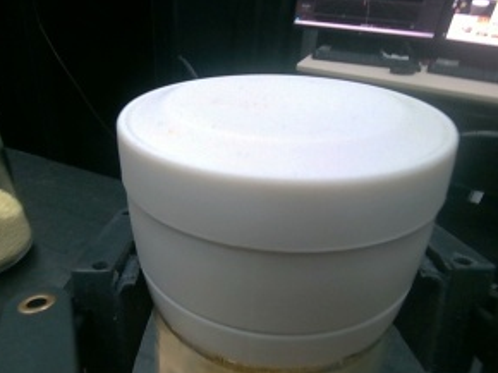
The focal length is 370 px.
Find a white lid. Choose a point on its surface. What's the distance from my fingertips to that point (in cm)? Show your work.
Where the fingertips would meet: at (259, 220), depth ≈ 11.2 cm
White lid: at (277, 162), depth ≈ 5.1 cm
Ahead = object depth − fingertip depth = 5.1 − 11.2 = -6.1 cm
Right of the fingertips ≈ -0.2 cm
Down from the fingertips ≈ -1.2 cm
Total distance = √(ahead² + right² + down²) = √((-6.1)² + (-0.2)² + (-1.2)²) = 6.2 cm
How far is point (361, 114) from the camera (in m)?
0.066
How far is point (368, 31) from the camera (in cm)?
185.9
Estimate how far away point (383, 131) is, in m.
0.061
